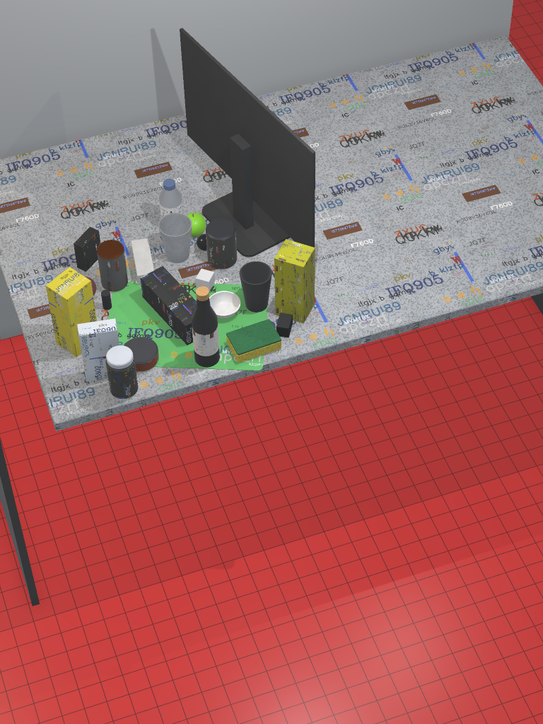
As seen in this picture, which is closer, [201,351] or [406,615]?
[201,351]

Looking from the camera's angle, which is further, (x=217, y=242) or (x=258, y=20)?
(x=258, y=20)

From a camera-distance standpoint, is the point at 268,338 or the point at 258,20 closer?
the point at 268,338

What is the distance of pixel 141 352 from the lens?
3715 millimetres

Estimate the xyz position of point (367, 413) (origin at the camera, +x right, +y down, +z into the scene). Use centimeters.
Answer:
(27.4, 14.8, 451.2)

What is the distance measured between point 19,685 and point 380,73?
1.922m

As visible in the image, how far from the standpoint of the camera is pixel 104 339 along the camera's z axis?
360.3 centimetres

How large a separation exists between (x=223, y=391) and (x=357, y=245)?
2.585 ft

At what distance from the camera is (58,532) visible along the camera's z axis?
4266 millimetres

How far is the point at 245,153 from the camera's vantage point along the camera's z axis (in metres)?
3.818

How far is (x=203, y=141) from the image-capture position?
405.0 cm

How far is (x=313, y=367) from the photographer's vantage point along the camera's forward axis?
4.628 m

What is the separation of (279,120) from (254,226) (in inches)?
17.48

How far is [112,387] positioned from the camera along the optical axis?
3.643 m

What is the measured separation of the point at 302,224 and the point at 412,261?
0.334m

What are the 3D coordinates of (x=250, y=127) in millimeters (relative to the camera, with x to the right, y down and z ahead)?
(-50, -560, 3772)

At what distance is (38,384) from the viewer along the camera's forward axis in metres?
4.603
